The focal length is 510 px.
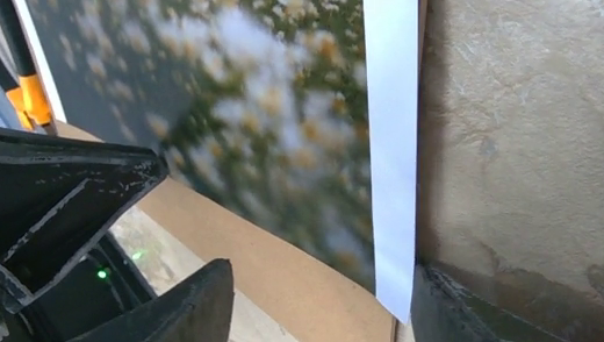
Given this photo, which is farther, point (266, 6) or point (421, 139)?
point (266, 6)

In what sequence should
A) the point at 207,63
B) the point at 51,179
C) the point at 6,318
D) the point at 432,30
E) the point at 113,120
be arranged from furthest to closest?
1. the point at 6,318
2. the point at 113,120
3. the point at 51,179
4. the point at 207,63
5. the point at 432,30

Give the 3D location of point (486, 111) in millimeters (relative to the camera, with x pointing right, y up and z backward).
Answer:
(41, 13, -111)

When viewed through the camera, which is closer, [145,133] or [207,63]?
[207,63]

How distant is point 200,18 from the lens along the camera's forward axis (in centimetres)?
17.5

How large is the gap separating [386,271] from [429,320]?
0.128 ft

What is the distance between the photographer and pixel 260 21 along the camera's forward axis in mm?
152

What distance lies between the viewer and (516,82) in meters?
0.102

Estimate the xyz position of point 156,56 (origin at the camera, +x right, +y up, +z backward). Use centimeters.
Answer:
(-5.9, 4.7, -21.0)

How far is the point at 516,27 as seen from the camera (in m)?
0.098

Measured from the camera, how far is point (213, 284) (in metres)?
0.121

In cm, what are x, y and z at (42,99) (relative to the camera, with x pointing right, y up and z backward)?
(-18.7, 5.1, -37.2)

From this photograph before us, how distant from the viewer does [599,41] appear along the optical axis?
88 mm

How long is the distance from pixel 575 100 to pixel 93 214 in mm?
197

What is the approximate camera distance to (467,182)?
0.400 feet

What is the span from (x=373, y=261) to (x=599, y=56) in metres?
0.090

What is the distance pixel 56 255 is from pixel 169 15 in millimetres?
112

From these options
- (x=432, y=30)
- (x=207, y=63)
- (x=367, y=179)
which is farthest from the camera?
(x=207, y=63)

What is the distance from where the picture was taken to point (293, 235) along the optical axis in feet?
0.616

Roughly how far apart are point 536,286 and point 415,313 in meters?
0.033

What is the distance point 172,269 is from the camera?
0.327 metres

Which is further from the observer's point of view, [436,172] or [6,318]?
[6,318]
